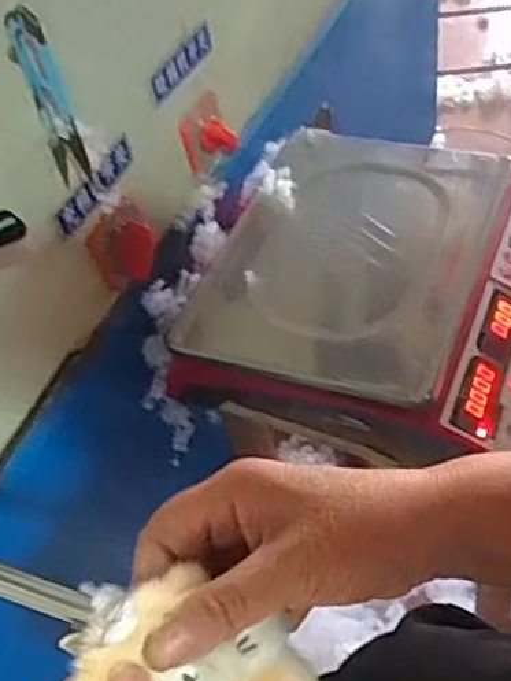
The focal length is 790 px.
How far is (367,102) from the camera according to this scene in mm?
1636

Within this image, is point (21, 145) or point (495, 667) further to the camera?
point (21, 145)

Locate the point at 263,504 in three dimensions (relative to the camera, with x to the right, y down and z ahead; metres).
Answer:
(0.004, 0.064, 0.304)

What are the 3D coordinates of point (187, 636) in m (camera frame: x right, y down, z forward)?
(-0.023, 0.104, 0.277)

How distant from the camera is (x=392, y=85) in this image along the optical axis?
1.609 m

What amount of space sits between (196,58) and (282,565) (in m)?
0.541

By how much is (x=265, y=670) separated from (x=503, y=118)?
1.528 meters

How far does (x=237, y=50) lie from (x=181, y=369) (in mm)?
316

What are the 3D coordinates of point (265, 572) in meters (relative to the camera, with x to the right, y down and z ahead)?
(0.004, 0.082, 0.275)

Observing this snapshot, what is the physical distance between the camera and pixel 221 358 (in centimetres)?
63.5

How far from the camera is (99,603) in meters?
0.302

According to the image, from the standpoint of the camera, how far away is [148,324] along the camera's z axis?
0.681 metres

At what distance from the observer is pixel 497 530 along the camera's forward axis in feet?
0.987

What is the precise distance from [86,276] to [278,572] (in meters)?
0.416

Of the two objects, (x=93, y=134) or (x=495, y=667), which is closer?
(x=495, y=667)

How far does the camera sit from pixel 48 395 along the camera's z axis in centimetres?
63.5

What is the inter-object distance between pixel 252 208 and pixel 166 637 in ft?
1.755

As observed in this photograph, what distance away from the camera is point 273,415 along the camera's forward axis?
2.345 ft

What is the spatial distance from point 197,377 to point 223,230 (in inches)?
5.77

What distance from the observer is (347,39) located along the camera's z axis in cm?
154.9
